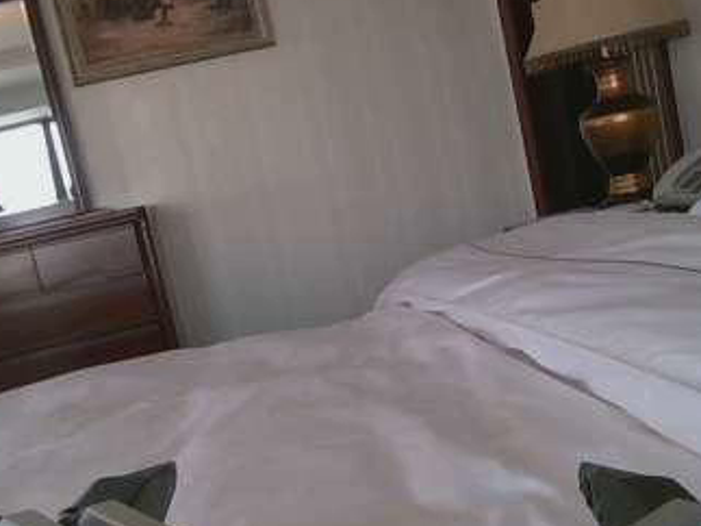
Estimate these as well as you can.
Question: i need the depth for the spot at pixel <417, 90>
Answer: Approx. 3.47 m.

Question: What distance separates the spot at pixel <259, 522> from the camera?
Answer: Approx. 0.61 m.

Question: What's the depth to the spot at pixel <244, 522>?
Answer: Approx. 0.61 m.

